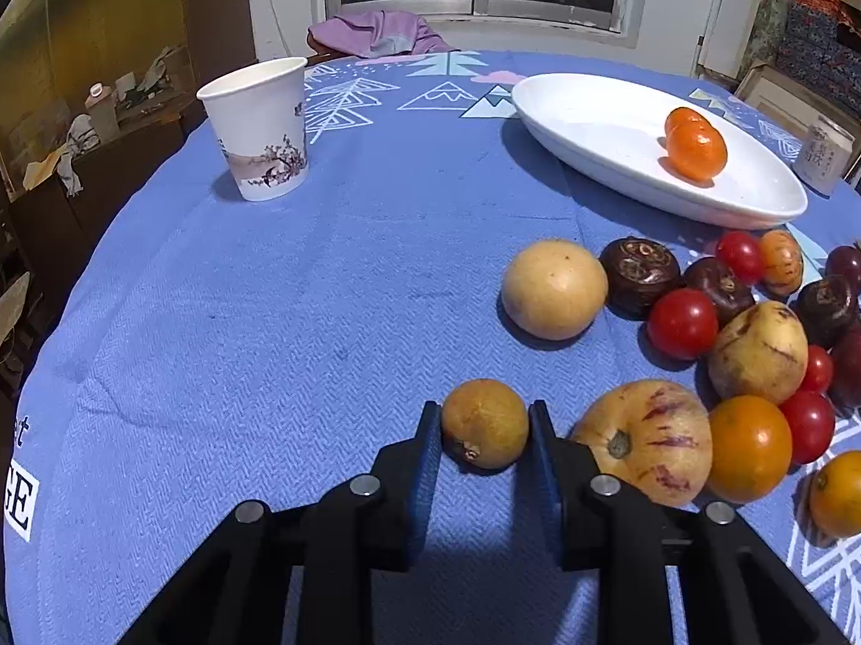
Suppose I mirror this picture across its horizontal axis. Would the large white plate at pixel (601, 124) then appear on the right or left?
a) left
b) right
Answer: b
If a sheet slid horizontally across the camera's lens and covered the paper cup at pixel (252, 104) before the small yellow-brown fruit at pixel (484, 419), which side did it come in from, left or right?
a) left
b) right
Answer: a
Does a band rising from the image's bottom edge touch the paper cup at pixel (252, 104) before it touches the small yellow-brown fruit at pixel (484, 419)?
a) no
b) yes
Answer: a
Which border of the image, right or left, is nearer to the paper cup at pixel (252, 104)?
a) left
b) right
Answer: a
